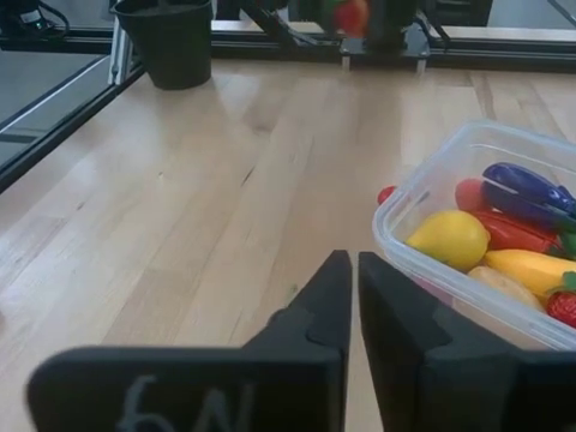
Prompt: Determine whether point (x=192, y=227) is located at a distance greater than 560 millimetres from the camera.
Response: no

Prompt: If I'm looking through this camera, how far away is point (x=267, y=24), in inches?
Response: Somewhere near 22.4 inches.

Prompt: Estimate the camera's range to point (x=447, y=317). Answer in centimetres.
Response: 6.6 centimetres or so.

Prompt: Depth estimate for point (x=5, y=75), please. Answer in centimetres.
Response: 291.9 centimetres or so.

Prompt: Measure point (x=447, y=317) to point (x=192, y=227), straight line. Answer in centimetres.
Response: Somewhere around 29.2 centimetres.

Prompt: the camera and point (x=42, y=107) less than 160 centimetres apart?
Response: no

